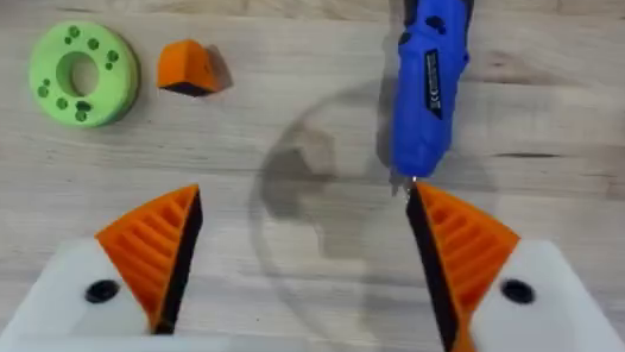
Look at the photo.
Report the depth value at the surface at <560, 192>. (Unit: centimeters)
37.3 cm.
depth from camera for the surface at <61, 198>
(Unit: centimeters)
39.1 cm.
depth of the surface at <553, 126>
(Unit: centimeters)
36.8 cm.
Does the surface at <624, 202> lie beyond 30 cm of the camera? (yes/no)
Yes.
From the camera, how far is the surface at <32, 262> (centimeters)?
39.8 cm.
